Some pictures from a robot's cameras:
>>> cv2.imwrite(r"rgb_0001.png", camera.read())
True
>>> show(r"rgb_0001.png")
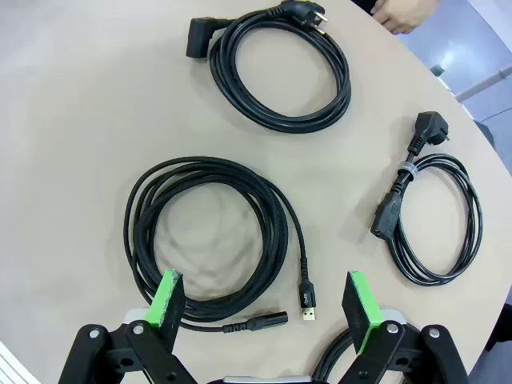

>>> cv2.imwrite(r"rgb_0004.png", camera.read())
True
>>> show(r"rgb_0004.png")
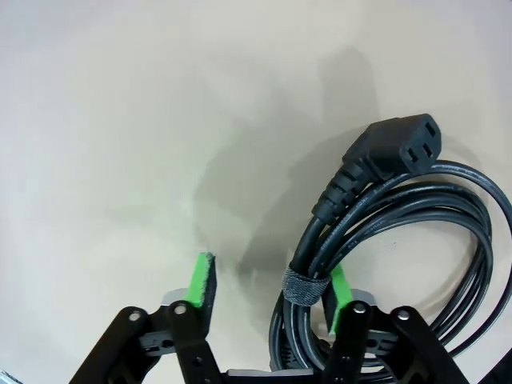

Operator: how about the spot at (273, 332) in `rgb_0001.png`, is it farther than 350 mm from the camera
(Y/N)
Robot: N
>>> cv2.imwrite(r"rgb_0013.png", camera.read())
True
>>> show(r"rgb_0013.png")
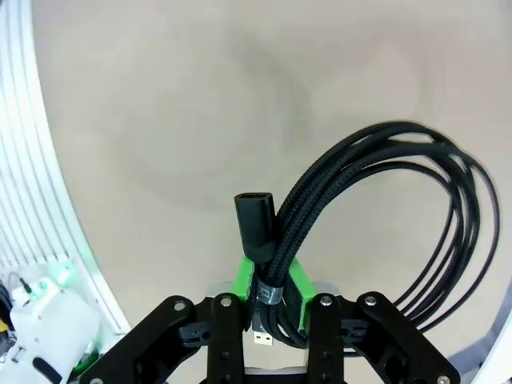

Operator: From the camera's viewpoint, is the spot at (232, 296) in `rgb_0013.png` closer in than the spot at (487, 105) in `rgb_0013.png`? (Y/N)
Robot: Y
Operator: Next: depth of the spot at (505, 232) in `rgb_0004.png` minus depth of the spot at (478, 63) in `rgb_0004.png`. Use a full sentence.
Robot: Measured from the camera, the spot at (505, 232) in `rgb_0004.png` sits behind the spot at (478, 63) in `rgb_0004.png` by 37 mm.
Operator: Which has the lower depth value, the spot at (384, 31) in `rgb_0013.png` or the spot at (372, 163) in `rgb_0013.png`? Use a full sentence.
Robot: For the spot at (384, 31) in `rgb_0013.png` versus the spot at (372, 163) in `rgb_0013.png`, closer to the camera is the spot at (372, 163) in `rgb_0013.png`.
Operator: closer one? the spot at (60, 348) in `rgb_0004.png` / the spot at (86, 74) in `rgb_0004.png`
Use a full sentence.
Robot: Of the spot at (86, 74) in `rgb_0004.png` and the spot at (60, 348) in `rgb_0004.png`, the one nearer the lens is the spot at (86, 74) in `rgb_0004.png`.
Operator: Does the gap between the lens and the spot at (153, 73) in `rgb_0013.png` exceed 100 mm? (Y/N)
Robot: Y
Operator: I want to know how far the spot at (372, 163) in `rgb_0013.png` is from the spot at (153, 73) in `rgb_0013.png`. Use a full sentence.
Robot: Going straight from the spot at (372, 163) in `rgb_0013.png` to the spot at (153, 73) in `rgb_0013.png` covers 187 mm.
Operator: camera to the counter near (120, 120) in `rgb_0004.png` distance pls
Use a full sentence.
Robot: The counter near (120, 120) in `rgb_0004.png` has a depth from the camera of 129 mm.
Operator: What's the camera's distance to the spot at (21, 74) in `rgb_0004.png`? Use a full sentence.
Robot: Along the camera's viewing axis, the spot at (21, 74) in `rgb_0004.png` is 118 mm out.
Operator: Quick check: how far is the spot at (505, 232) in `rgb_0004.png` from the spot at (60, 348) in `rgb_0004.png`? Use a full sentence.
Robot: The distance separating the spot at (505, 232) in `rgb_0004.png` and the spot at (60, 348) in `rgb_0004.png` is roughly 395 mm.
